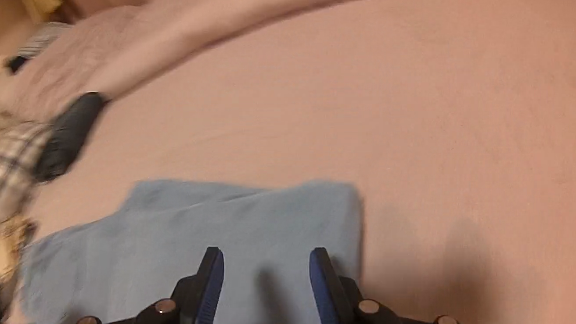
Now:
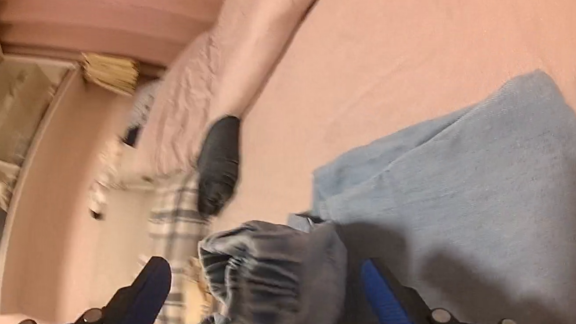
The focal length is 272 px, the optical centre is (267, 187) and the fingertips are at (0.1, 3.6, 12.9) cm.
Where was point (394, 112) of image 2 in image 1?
[221, 164]
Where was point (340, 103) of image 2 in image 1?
[188, 136]
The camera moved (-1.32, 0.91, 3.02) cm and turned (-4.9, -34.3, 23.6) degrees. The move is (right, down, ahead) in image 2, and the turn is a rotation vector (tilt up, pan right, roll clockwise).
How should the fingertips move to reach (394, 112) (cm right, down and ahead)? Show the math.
In image 1: (221, 164)
Lens distortion: too large to triangulate
Depth by eye ≈ 21.3 cm
Right of the camera ≈ 11.1 cm
Down from the camera ≈ -6.6 cm
From the fingertips = (right, down, depth) − fingertips = (11.1, -6.6, 21.3) − (0.1, 3.6, 12.9) = (11.0, -10.2, 8.4) cm
Is that point where the fingertips would close? no
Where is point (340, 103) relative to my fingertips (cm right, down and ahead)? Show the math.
In image 1: (188, 136)
Lens distortion: too large to triangulate
Depth by eye ≈ 29.8 cm
Right of the camera ≈ 8.5 cm
Down from the camera ≈ -9.8 cm
From the fingertips = (right, down, depth) − fingertips = (8.5, -9.8, 29.8) − (0.1, 3.6, 12.9) = (8.4, -13.4, 16.9) cm
Is that point where the fingertips would close? no
